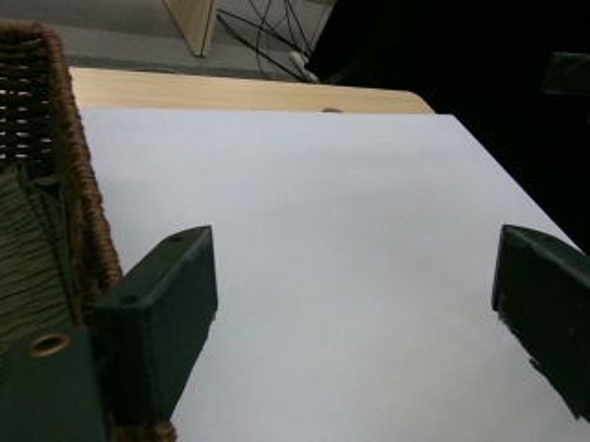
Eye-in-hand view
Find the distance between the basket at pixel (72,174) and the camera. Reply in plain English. Estimated at 21.5 centimeters.
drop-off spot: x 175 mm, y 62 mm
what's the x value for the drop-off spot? 175 mm
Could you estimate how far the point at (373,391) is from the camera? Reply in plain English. About 30.9 centimeters.
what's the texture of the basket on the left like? it has a brown woven texture with a thick braided-looking rim.
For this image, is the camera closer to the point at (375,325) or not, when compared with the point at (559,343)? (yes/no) No
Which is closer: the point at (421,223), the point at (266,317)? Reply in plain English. The closer one is the point at (266,317).
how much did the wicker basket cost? can't tell from the photo
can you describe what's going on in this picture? two dark gripper fingers reach over a table covered with a plain white sheet, with nothing between them. a brown woven basket with dark green fabric in it sits on the left. behind the table there's a grey floor with some black cables, and the right side is very dark.
